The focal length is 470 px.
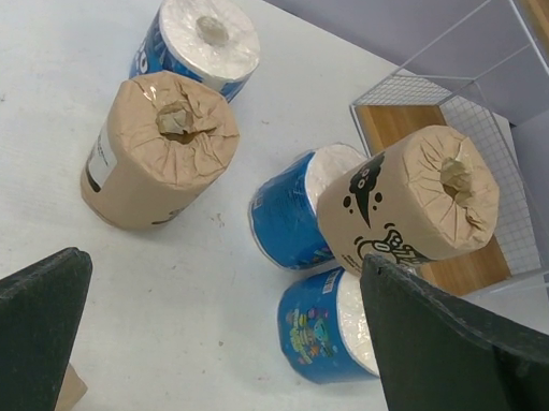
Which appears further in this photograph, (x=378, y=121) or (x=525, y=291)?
(x=525, y=291)

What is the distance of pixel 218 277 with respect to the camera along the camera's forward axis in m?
0.470

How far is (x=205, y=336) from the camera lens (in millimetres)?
440

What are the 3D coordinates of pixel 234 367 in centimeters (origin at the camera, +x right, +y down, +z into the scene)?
(-3.9, 15.6, 44.5)

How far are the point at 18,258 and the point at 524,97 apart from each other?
872 millimetres

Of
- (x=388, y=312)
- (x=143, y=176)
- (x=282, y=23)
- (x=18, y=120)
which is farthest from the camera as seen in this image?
(x=282, y=23)

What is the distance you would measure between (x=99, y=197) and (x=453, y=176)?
0.984 feet

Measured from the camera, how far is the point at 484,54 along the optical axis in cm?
78.4

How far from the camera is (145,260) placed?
43.5cm

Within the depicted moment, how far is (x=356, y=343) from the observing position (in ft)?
1.319

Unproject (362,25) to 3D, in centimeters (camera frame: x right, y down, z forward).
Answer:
(13.3, -27.5, 72.2)

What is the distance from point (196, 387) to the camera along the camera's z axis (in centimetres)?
41.8

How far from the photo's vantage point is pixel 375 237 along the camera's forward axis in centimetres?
37.5

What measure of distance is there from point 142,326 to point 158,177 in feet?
0.491

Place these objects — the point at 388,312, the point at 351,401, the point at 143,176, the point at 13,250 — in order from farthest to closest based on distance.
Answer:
the point at 351,401 > the point at 13,250 > the point at 143,176 > the point at 388,312

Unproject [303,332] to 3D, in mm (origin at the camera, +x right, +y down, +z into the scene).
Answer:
(27, 121, 448)

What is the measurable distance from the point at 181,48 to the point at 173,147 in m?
0.112

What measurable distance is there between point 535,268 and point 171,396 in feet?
2.091

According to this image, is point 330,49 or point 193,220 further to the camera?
point 330,49

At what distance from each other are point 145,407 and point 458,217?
0.296 metres

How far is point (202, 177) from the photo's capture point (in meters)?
0.363

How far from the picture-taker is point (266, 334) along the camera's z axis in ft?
1.563

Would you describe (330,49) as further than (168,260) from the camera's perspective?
Yes
